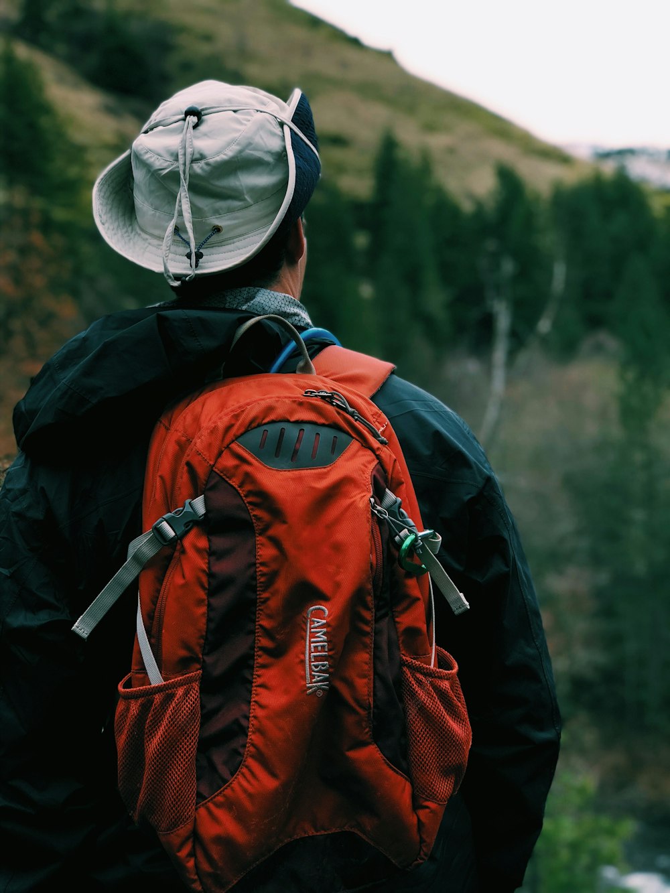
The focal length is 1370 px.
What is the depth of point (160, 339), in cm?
159.7
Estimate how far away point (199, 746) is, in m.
1.522
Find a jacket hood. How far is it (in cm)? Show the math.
Pixel: (128, 377)
Opposite edges: (15, 431), (251, 315)
Apparent size = √((251 - 15)² + (431 - 315)²) = 263 px
Actual size ≈ 30.6 cm
Distance from the camera = focal length · actual size / apparent size = 1370 · 30.6 / 263 = 159.4 cm
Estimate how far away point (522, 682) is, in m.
1.810
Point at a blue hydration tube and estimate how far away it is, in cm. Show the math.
Pixel: (305, 338)
Opposite edges: (270, 369), (328, 330)
Apparent size = √((328 - 270)² + (369 - 330)²) = 70 px
Actual size ≈ 8.6 cm
Distance from the camera = focal length · actual size / apparent size = 1370 · 8.6 / 70 = 168.3 cm
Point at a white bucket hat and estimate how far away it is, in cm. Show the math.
Pixel: (209, 179)
Opposite edges: (109, 243), (311, 114)
Apparent size = √((311 - 109)² + (243 - 114)²) = 240 px
Actual size ≈ 29.5 cm
Distance from the camera = focal length · actual size / apparent size = 1370 · 29.5 / 240 = 168.4 cm
